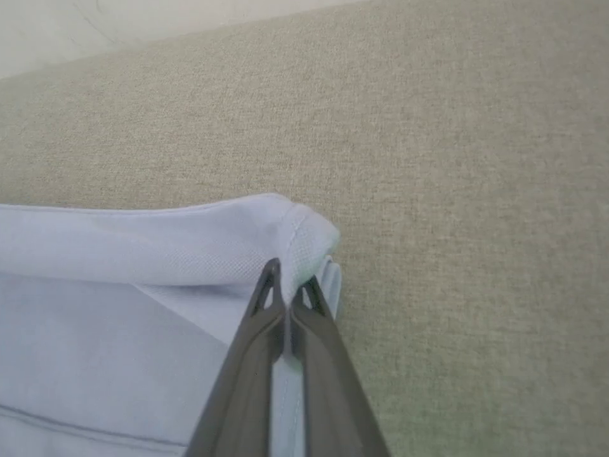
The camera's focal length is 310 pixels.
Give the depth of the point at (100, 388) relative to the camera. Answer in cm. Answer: Roughly 14.3 cm from the viewpoint.
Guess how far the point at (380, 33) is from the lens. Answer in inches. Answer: About 8.9 in.
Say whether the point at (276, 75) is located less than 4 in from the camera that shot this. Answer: No.
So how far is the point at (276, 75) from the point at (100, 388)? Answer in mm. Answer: Best guess: 222 mm.
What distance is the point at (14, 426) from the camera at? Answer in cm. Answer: The point at (14, 426) sits about 14.4 cm away.
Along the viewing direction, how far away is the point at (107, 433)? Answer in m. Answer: Depth: 0.135 m.
